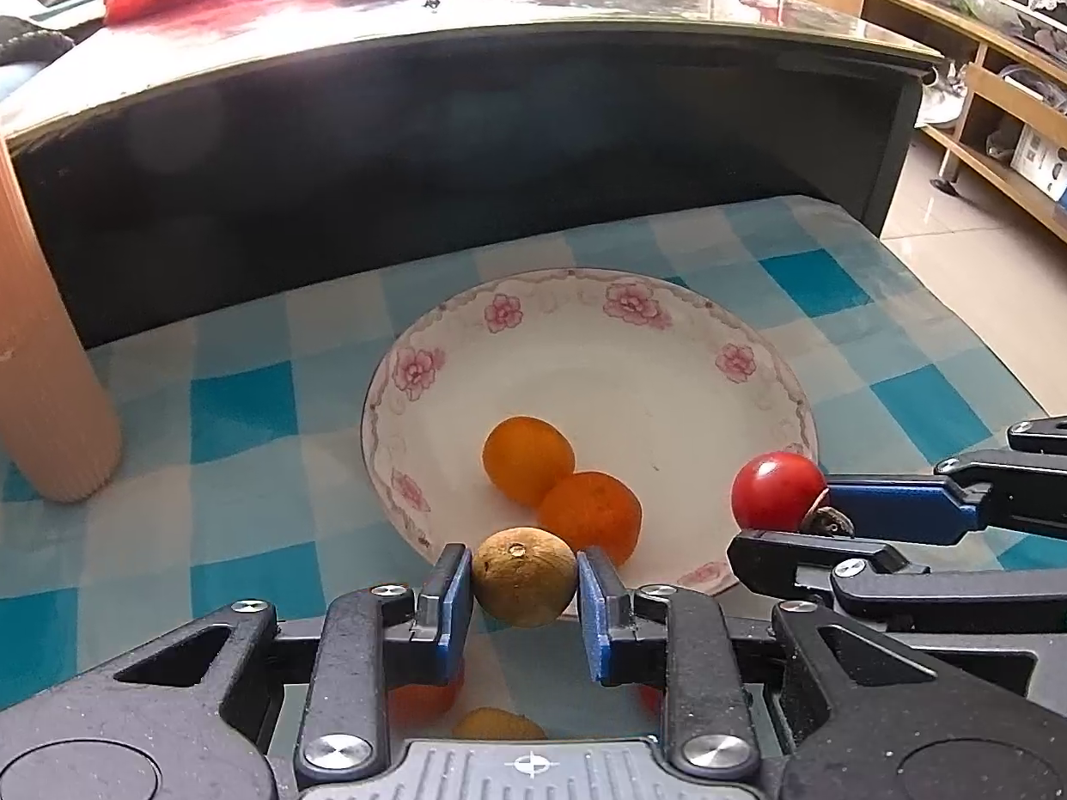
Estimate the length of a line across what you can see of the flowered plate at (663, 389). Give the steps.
True size ≈ 18.0 cm
Edges: (367, 395), (816, 453)
Size in the image = √((816 - 367)² + (453 - 395)²) = 453 px
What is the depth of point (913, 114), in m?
0.389
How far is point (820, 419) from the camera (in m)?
0.289
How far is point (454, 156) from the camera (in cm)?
31.9
